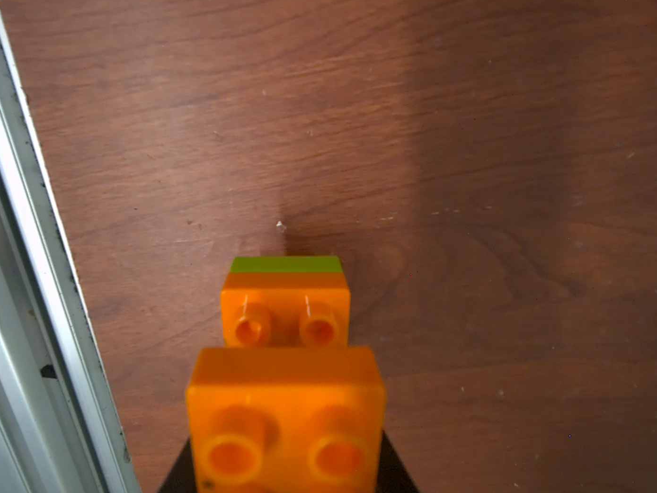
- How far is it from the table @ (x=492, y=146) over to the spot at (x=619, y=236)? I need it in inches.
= 2.5
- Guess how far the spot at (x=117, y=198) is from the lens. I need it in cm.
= 11.3
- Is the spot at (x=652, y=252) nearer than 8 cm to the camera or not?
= No.
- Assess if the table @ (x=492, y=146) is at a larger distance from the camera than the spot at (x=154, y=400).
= No.
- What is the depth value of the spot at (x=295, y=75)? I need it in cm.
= 10.7
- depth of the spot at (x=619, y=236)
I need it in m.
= 0.140
